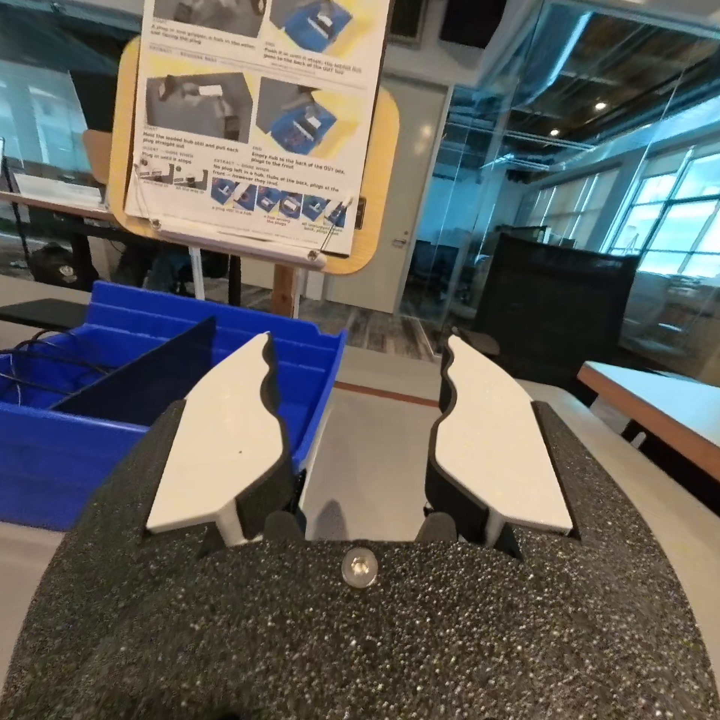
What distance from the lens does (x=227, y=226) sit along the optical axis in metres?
0.379

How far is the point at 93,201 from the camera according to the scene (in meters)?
1.806

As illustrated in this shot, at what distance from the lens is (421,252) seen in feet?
12.033

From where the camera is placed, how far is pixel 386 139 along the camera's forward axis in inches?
14.88

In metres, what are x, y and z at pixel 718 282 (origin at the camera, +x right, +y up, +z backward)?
(3.324, 0.722, -2.803)

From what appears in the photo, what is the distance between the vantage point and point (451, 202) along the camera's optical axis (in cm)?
344.6

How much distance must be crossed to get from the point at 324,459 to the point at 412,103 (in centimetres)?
397.3

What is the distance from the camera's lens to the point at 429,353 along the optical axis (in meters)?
2.775

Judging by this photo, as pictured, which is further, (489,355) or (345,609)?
(489,355)

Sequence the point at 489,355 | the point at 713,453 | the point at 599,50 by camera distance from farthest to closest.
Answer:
the point at 599,50 → the point at 489,355 → the point at 713,453

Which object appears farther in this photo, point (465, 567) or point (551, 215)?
point (551, 215)

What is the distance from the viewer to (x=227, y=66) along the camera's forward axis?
361 mm

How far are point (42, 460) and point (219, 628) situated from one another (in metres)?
0.181

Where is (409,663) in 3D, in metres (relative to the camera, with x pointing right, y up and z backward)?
(0.006, -0.039, -0.039)

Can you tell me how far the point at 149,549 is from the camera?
0.054m

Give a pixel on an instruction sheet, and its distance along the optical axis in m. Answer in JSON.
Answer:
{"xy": [253, 128], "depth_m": 0.368}

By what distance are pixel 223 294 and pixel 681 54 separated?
493.1cm

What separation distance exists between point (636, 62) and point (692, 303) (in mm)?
2415

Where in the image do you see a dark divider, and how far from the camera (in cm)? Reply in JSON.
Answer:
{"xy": [156, 370], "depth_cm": 24.6}
